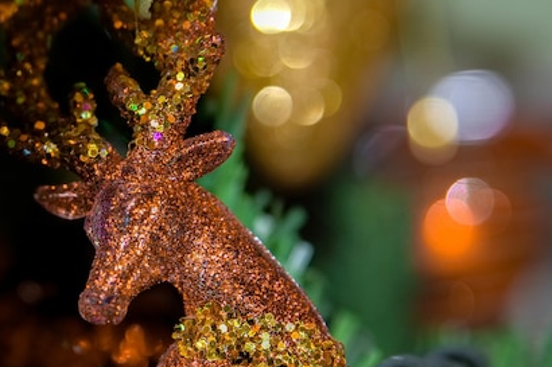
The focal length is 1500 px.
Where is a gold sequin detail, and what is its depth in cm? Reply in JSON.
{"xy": [260, 343], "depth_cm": 19.1}
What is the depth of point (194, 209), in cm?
19.5
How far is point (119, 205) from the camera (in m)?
0.19
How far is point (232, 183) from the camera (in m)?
0.23
